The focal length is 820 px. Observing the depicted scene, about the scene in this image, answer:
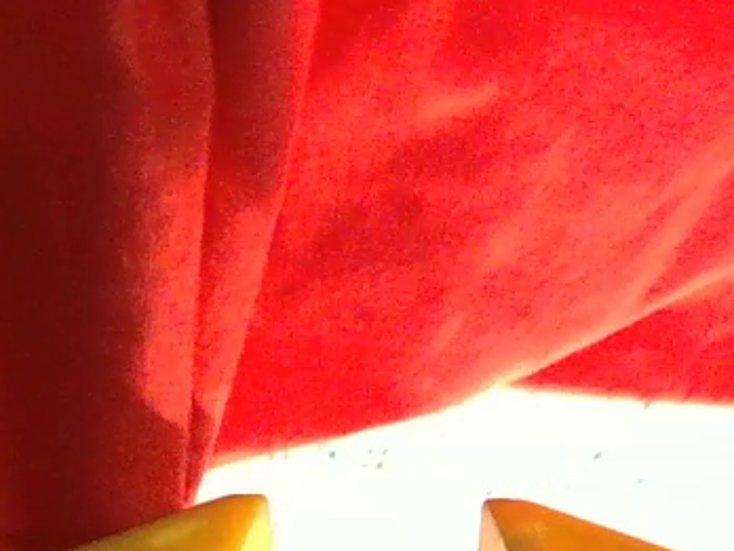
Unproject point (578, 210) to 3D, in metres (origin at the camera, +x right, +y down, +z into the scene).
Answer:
(0.036, -0.011, 0.138)

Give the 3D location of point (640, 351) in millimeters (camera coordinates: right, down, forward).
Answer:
(65, 18, 197)

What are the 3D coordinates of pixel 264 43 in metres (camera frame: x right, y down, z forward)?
(-0.013, -0.029, 0.101)

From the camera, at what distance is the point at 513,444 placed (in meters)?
0.189

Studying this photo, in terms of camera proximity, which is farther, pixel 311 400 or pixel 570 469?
pixel 570 469

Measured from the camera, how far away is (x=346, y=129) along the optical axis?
0.390 feet

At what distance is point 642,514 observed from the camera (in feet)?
0.752

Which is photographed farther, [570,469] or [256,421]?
[570,469]

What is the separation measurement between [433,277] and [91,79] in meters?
0.063

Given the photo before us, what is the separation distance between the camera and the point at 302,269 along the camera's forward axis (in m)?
0.128

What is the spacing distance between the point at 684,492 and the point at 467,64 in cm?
16.6

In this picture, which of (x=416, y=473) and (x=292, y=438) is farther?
(x=416, y=473)

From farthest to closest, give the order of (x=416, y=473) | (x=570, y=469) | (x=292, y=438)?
(x=570, y=469), (x=416, y=473), (x=292, y=438)

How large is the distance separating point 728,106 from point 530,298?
1.86 inches

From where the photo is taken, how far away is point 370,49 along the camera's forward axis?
0.113 metres

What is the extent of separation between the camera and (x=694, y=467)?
0.233 meters

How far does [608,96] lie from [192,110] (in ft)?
0.219

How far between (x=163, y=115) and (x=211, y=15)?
0.014 metres

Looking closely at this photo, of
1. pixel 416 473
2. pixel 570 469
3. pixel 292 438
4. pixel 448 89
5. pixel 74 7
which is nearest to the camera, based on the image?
pixel 74 7

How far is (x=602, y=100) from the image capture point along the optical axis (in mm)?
129

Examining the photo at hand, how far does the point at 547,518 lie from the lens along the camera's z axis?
84 millimetres

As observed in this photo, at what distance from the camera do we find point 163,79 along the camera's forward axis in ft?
0.320
